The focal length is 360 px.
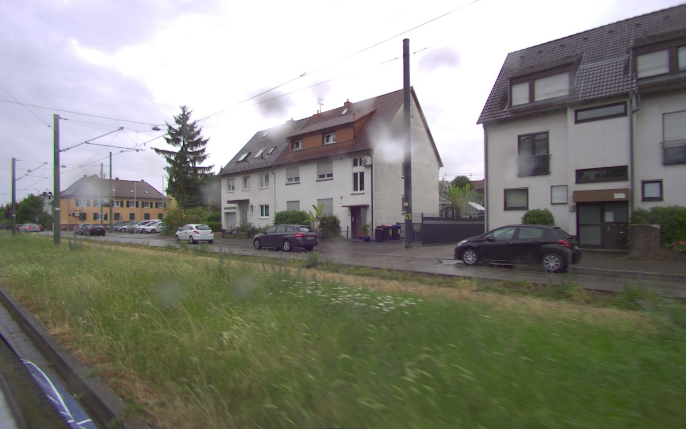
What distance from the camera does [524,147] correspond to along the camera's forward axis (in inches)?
750

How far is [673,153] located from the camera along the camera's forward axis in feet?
49.5

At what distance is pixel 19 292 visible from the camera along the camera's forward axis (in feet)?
23.5

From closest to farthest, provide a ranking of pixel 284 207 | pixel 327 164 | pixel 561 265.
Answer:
1. pixel 561 265
2. pixel 327 164
3. pixel 284 207

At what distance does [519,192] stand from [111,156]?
2213 inches

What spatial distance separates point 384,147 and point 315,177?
248 inches

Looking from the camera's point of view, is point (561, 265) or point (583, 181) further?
point (583, 181)

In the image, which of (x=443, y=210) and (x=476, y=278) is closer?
(x=476, y=278)

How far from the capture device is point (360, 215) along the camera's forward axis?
2631 cm

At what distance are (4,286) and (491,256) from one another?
43.6ft

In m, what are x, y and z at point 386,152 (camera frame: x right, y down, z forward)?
(3.59, -4.37, 26.31)

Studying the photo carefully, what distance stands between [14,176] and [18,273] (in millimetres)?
31432

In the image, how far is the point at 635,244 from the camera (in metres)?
14.7

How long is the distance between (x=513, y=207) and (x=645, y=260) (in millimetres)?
6847

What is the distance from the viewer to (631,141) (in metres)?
15.4

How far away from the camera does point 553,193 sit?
17816 mm

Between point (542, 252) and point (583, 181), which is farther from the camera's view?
point (583, 181)

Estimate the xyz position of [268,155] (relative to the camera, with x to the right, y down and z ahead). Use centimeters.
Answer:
(-687, -553, 3513)

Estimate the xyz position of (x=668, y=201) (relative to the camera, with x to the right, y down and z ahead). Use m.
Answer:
(13.91, -0.47, 14.98)

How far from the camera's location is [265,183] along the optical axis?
34059 mm

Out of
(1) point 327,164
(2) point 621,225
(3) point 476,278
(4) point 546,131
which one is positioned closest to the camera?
(3) point 476,278

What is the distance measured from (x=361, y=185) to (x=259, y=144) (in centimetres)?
1616

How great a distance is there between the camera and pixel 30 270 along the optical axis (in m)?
8.68
